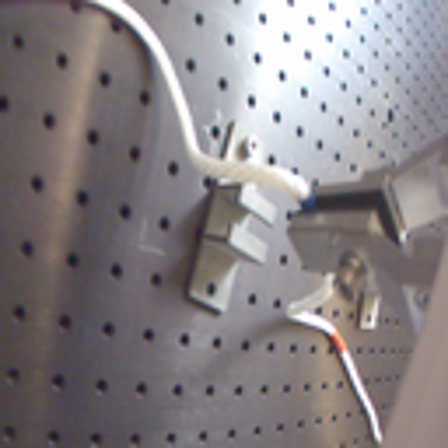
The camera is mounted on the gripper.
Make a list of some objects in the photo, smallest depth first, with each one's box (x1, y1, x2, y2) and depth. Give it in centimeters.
1. gray bracket: [189, 126, 276, 312]; 20.3 cm
2. gray bracket: [357, 290, 382, 329]; 33.1 cm

